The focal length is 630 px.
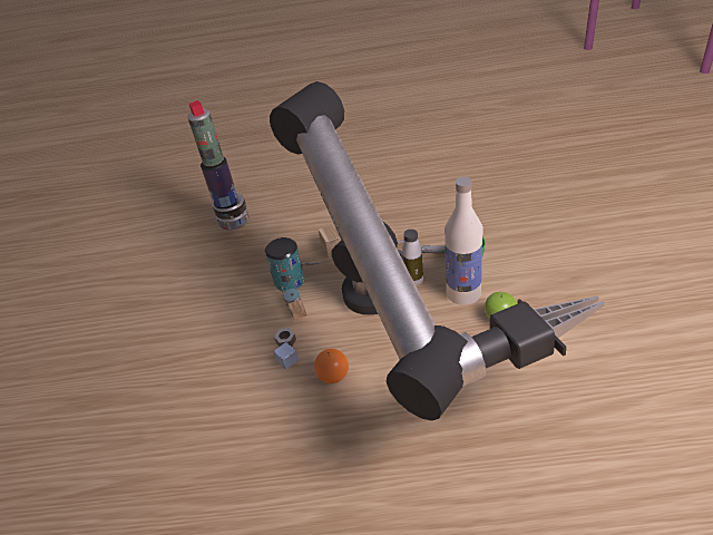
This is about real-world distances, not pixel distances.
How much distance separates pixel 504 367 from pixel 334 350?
334 millimetres

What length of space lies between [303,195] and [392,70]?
74.6 centimetres

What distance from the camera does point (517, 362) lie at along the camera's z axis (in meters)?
0.946

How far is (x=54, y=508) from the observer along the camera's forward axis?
1.122 m

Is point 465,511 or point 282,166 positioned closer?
point 465,511

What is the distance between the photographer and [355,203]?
1.044 m

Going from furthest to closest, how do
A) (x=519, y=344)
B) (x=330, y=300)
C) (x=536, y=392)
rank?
(x=330, y=300)
(x=536, y=392)
(x=519, y=344)

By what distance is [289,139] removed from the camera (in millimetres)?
1166

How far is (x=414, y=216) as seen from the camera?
1606mm

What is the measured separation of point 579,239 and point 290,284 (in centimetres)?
68.5

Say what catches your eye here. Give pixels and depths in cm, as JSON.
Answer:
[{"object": "can", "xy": [220, 184], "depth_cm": 156.1}, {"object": "bottle", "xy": [412, 255], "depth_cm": 136.4}]

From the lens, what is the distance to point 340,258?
1305 mm

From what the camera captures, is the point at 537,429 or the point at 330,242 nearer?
the point at 537,429

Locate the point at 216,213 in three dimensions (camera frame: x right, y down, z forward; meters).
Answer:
(-0.364, -0.141, 1.628)

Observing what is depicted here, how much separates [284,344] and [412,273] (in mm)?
328

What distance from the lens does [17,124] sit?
2261mm

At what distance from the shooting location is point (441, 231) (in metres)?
1.553

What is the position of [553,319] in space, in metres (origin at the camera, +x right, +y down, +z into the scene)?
(0.304, 0.080, 0.971)
